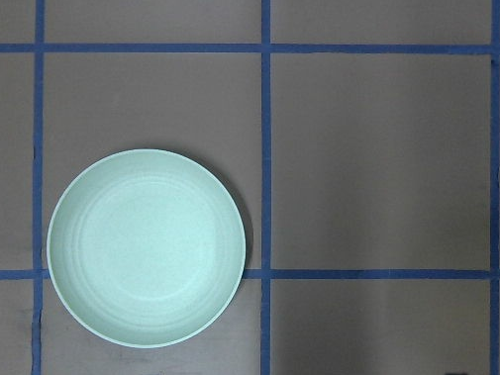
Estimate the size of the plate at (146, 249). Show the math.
True size ≈ 20.1 cm
Opposite edges: (146, 149), (146, 347)
Size in pixels = 347 - 149 = 198 px
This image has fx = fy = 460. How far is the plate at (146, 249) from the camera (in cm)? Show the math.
Depth = focal length * true size / size in pixels = 460 * 20.1 / 198 = 46.7 cm
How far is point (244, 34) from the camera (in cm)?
49.3
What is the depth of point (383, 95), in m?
0.492
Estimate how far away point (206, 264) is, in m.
0.485
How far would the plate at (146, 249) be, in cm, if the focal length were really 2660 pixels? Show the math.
Depth = focal length * true size / size in pixels = 2660 * 20.1 / 198 = 270.0 cm
